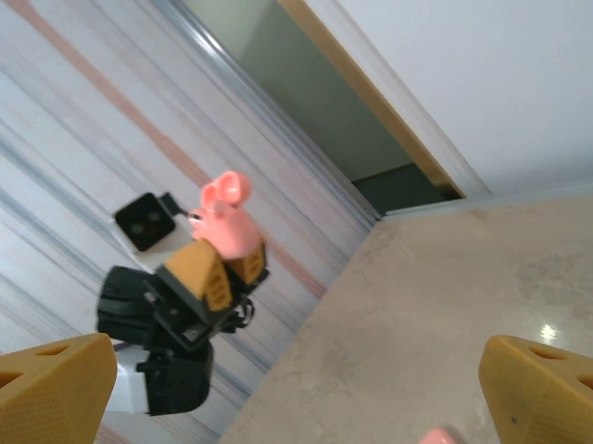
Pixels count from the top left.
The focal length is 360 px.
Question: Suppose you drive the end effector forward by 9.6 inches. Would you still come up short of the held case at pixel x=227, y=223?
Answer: No.

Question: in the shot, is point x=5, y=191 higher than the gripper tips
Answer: Yes.

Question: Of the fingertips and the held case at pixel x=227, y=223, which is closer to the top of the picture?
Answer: The held case at pixel x=227, y=223.

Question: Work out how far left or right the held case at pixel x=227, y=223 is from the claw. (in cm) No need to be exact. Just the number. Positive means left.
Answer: 4

